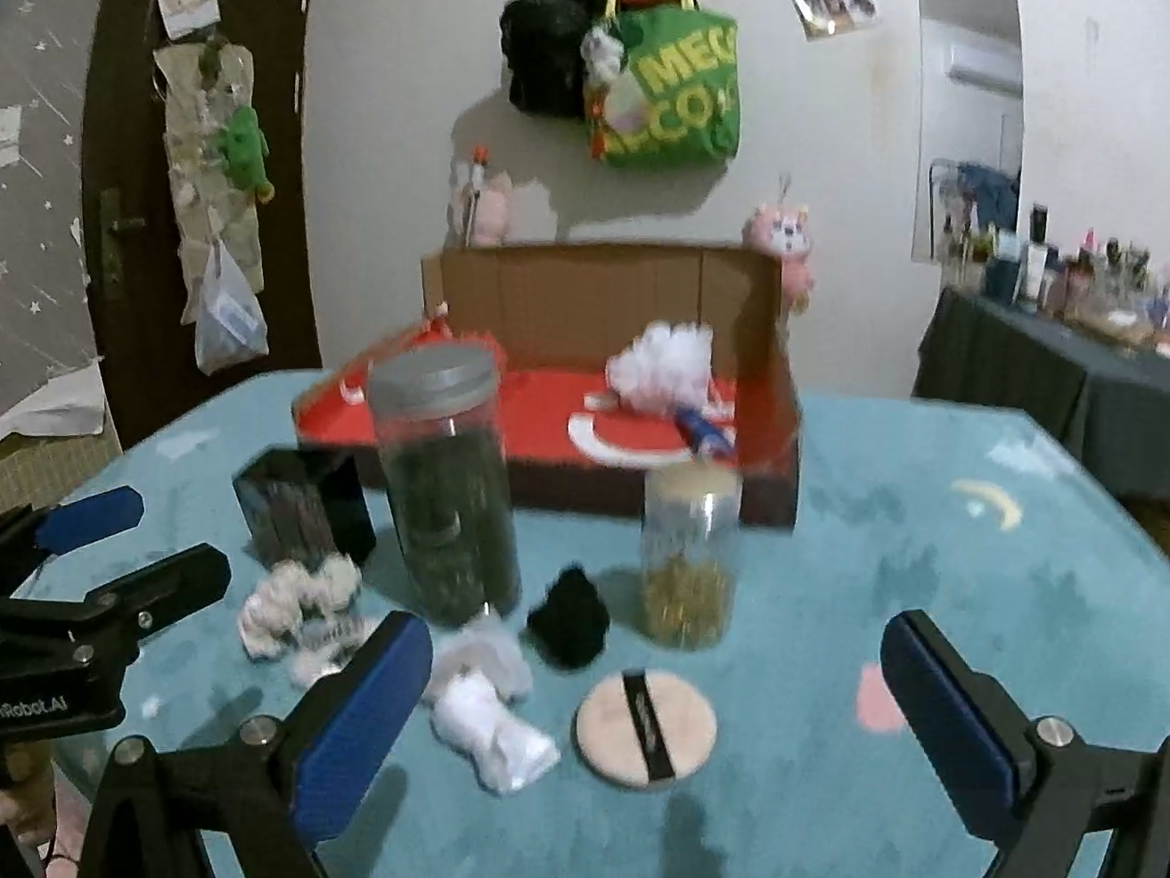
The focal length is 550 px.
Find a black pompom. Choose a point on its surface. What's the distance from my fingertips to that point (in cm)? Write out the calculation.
Where the fingertips would meet: pixel (660, 609), depth ≈ 12.9 cm
Black pompom: pixel (569, 617), depth ≈ 22.6 cm
Forward = object depth − fingertip depth = 22.6 − 12.9 = 9.7 cm
Right of the fingertips ≈ -3.8 cm
Down from the fingertips ≈ 3.1 cm
Distance = √(forward² + right² + down²) = √(9.7² + (-3.8)² + 3.1²) = 10.9 cm
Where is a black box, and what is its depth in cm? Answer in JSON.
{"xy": [302, 505], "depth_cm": 24.5}
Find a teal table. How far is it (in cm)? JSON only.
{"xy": [966, 581], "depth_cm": 27.8}
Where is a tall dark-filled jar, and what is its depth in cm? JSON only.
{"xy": [445, 483], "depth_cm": 20.9}
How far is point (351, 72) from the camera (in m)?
1.111
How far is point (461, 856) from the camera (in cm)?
14.4
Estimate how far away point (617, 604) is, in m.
0.268
